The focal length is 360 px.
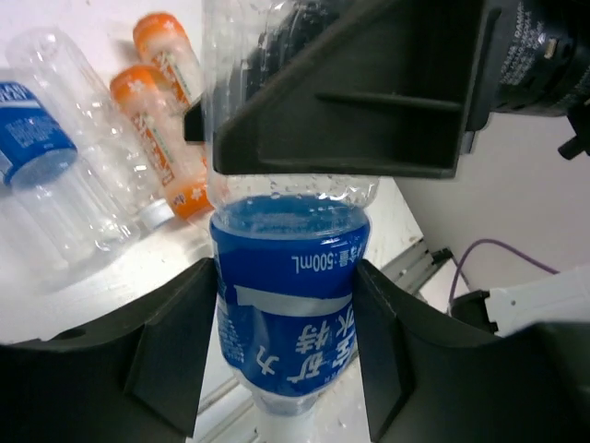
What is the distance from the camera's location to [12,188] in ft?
0.975

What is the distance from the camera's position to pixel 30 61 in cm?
36.4

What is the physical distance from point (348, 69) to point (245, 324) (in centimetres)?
9.6

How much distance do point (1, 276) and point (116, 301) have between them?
0.292ft

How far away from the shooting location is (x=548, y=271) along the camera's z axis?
0.733 metres

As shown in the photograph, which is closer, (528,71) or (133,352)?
(133,352)

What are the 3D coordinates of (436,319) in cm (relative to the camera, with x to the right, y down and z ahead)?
(3.2, 2.2, 8.3)

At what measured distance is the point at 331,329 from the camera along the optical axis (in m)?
0.140

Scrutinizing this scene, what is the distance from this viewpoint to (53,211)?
1.067 feet

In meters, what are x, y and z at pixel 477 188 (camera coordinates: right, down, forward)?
(0.392, -0.082, 0.777)

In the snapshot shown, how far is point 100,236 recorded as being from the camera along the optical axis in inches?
13.57

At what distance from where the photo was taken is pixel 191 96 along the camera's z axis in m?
0.425

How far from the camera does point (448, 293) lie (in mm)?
782

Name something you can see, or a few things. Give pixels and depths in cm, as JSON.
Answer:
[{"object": "blue-label bottle", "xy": [288, 305], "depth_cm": 13.0}]

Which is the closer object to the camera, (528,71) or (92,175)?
(528,71)

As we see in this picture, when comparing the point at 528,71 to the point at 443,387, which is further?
the point at 528,71

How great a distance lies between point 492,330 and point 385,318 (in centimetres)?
47.8

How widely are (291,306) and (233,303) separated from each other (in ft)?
0.077
